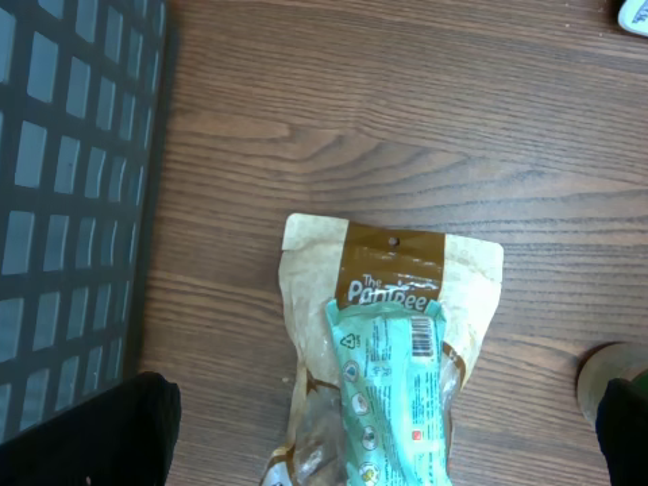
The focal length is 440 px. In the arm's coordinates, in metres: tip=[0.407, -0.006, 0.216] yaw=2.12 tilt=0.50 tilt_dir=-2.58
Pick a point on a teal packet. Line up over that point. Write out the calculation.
Teal packet: pixel (386, 335)
Where the gripper would land: (383, 309)
Offset right in the picture ≈ 0.002 m
Offset up in the picture ≈ -0.015 m
Picture right, in the arm's axes = (cos(yaw), sin(yaw)) = (cos(2.12), sin(2.12)) = (-0.522, 0.853)
Picture up, in the arm's axes = (-sin(yaw), cos(yaw)) = (-0.853, -0.522)
Move = offset right * picture right + offset up * picture up = 0.002 * (-0.522, 0.853) + (-0.015) * (-0.853, -0.522) = (0.012, 0.010) m
Target = tip + move = (0.407, -0.006) + (0.012, 0.010) = (0.419, 0.004) m
Distance to move = sqrt(0.012^2 + 0.010^2) = 0.016 m
Lined up to begin with (within 0.02 m)? 0.016 < 0.02, so yes
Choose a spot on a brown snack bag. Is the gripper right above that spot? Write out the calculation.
Brown snack bag: pixel (357, 263)
Where the gripper would land: (383, 309)
Offset right in the picture ≈ -0.018 m
Offset up in the picture ≈ 0.028 m
Picture right, in the arm's axes = (cos(yaw), sin(yaw)) = (cos(2.12), sin(2.12)) = (-0.522, 0.853)
Picture up, in the arm's axes = (-sin(yaw), cos(yaw)) = (-0.853, -0.522)
Move = offset right * picture right + offset up * picture up = -0.018 * (-0.522, 0.853) + 0.028 * (-0.853, -0.522) = (-0.014, -0.030) m
Target = tip + move = (0.407, -0.006) + (-0.014, -0.030) = (0.393, -0.036) m
Distance to move = sqrt((-0.014)^2 + (-0.030)^2) = 0.033 m
Lined up (within 0.02 m)? 0.033 >= 0.02, so no
